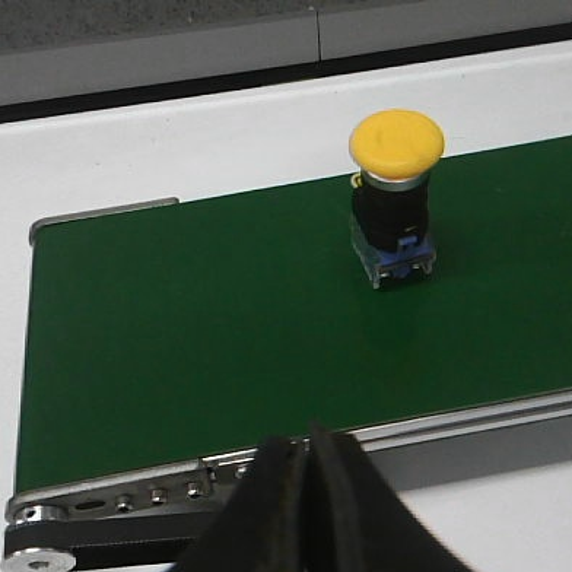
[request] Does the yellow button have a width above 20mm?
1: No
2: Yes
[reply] 2
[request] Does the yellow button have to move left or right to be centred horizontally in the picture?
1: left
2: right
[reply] 1
